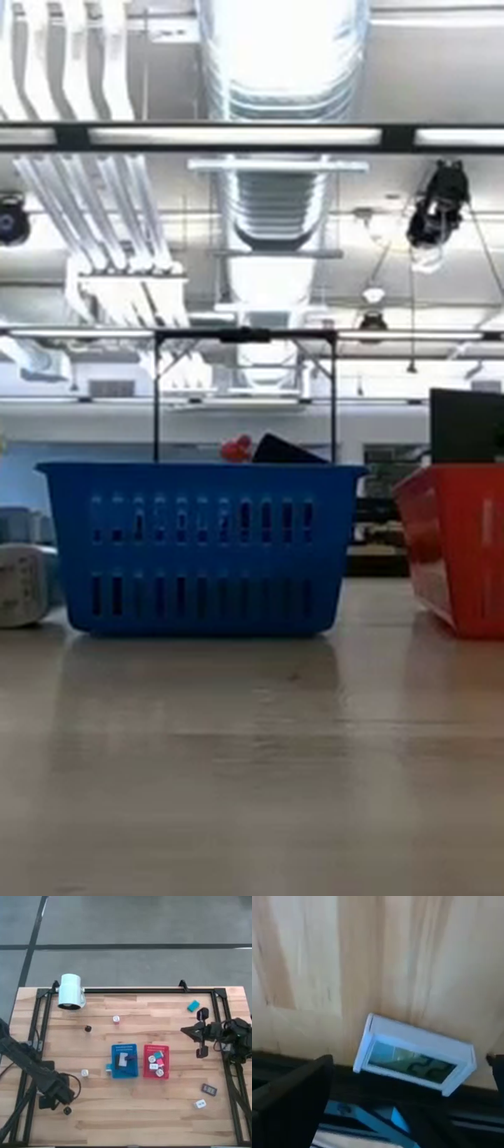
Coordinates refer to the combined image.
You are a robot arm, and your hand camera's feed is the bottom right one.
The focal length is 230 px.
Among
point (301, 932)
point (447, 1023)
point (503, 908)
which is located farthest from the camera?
point (447, 1023)

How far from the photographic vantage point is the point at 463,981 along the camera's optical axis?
0.104m

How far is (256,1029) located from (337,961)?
0.262ft

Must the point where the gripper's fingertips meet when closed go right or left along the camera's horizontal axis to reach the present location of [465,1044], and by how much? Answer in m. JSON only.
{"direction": "right", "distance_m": 0.033}

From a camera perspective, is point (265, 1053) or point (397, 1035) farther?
point (265, 1053)

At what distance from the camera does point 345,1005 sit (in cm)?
12.6

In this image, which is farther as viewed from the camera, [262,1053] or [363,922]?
[262,1053]

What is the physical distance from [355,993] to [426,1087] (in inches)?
3.30

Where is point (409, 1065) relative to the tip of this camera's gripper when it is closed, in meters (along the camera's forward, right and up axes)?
(0.030, 0.002, -0.007)

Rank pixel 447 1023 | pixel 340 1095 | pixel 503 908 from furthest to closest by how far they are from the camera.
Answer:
1. pixel 340 1095
2. pixel 447 1023
3. pixel 503 908

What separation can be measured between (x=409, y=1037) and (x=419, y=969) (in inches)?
1.50

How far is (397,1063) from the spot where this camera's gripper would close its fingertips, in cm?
3.1

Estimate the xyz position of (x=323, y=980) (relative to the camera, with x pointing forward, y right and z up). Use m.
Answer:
(0.117, -0.027, 0.021)

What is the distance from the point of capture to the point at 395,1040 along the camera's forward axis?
4.91 inches

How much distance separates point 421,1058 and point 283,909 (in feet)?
0.329

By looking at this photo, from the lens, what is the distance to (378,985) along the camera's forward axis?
0.114m

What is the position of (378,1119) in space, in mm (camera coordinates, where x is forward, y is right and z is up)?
(153, 0, -66)

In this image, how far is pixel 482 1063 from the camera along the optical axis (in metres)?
0.141

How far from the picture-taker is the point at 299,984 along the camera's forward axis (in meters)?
0.121

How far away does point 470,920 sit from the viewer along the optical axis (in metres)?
0.087

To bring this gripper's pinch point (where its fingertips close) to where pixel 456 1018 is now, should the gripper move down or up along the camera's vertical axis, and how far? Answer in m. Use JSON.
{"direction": "up", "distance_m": 0.022}

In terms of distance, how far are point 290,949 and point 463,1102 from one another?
0.142m

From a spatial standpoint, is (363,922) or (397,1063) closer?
(363,922)

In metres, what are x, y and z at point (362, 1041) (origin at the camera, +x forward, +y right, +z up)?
(0.129, -0.009, -0.011)

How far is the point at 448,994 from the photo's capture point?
0.111 m

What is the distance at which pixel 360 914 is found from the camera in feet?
0.302

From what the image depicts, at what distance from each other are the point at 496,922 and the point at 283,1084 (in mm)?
97
